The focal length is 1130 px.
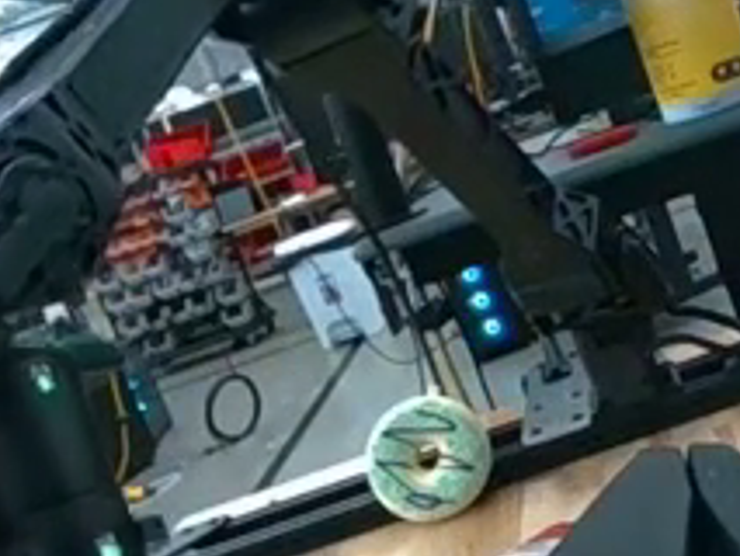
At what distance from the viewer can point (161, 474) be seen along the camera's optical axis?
507.5 centimetres

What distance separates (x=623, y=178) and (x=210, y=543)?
522mm

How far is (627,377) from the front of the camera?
765 mm

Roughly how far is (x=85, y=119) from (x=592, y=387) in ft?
1.563

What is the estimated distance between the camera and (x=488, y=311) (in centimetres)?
115.8

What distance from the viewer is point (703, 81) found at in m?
1.105

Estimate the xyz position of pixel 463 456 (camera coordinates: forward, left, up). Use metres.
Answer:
(0.752, -0.065, -0.119)

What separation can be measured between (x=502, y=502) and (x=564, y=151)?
1.845 ft

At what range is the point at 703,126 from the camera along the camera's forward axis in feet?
3.533

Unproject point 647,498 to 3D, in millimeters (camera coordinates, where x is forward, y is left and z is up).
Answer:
(89, -23, -18)

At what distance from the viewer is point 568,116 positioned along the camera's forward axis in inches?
50.15

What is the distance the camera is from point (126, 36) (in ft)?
1.466

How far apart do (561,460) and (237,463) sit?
4005mm

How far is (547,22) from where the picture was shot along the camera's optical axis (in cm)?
128.2

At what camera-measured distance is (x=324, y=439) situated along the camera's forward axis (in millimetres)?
4499

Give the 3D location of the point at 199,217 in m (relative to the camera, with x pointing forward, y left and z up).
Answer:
(5.467, 0.755, 0.282)

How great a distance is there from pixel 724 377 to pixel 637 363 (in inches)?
2.39
